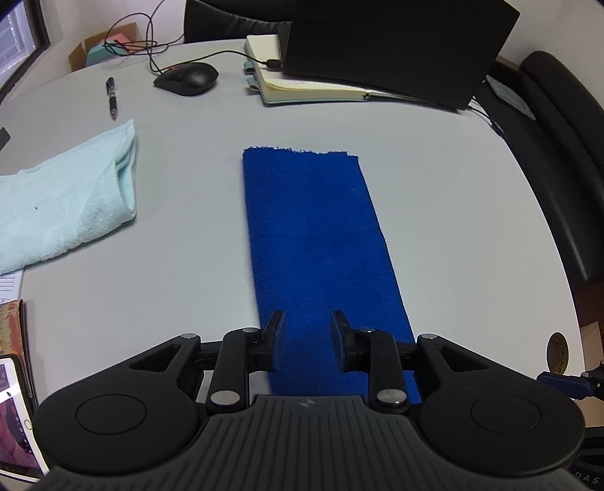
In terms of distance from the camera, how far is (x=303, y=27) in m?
0.26

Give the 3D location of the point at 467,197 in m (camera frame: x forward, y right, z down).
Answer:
(0.315, 0.199, -0.066)

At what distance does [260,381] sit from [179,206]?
178mm

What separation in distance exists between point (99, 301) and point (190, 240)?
0.351 feet

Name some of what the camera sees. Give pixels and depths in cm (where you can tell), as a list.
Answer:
- grey table (170, 264): 23.0 cm
- folded pale blue towel (64, 204)
- pen (111, 96): 30.8 cm
- tablet (15, 416)

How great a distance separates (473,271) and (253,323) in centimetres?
23.1

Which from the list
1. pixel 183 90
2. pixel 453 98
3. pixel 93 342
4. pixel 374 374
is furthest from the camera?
pixel 453 98

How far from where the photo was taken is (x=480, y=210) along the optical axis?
30.9 centimetres

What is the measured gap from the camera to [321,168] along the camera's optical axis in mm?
295

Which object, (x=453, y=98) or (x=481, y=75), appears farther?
(x=453, y=98)

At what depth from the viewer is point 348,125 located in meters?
0.34

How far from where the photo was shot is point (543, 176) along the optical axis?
104.8 centimetres

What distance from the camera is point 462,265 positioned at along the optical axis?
271 millimetres

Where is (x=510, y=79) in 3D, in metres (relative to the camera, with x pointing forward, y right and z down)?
(1.366, 1.447, -1.218)

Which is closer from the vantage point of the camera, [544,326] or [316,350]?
[316,350]

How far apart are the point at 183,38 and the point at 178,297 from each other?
763 millimetres

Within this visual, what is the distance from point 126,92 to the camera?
0.33m

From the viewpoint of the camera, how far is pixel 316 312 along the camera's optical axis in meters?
0.23
